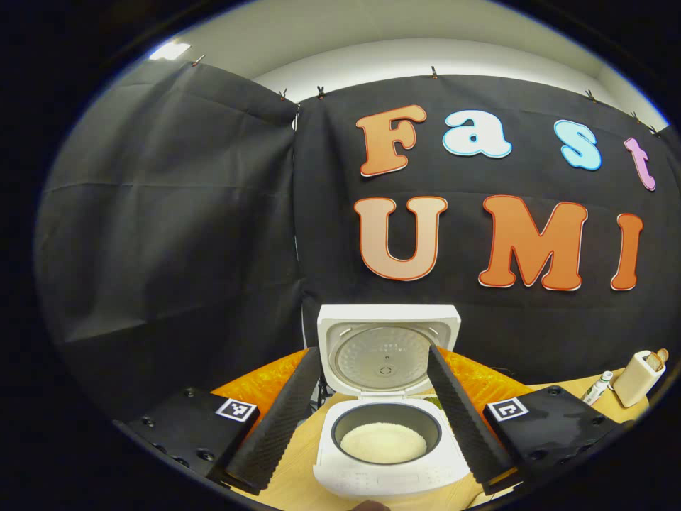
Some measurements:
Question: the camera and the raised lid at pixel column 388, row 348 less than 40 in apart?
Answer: Yes.

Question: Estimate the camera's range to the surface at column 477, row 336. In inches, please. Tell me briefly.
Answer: Depth: 22.2 in.

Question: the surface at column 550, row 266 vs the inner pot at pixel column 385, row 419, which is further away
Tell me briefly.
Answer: The surface at column 550, row 266, I'd say.

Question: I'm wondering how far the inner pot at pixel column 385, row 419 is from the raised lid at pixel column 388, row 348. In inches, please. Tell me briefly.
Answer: Best guess: 8.5 in.

